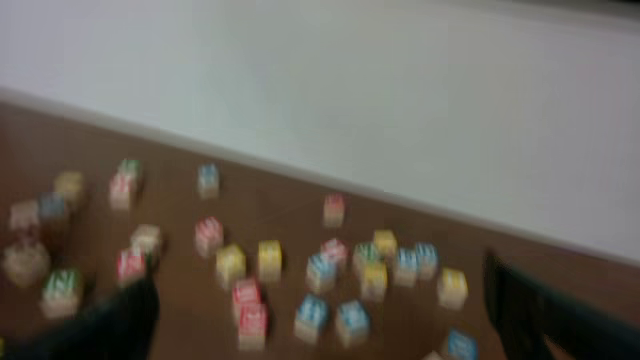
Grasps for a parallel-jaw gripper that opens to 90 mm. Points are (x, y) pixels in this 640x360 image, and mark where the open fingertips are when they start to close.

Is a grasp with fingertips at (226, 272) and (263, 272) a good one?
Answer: No

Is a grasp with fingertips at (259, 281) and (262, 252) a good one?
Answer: Yes

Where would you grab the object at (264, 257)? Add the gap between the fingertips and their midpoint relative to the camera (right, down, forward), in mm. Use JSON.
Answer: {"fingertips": [[251, 266], [286, 266]], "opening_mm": 51, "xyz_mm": [-68, 126, 467]}

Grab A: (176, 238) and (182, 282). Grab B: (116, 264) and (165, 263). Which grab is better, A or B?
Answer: B

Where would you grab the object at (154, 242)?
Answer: [[114, 285], [165, 245]]

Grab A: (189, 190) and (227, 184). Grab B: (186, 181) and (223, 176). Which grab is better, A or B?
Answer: A

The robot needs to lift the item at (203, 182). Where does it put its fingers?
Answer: [[189, 185], [227, 192]]

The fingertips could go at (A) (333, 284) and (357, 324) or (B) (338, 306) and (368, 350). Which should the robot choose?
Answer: B

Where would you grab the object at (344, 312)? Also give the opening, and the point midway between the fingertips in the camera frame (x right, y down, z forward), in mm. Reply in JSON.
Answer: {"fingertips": [[341, 302], [365, 356]], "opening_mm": 74, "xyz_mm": [44, 186, 403]}

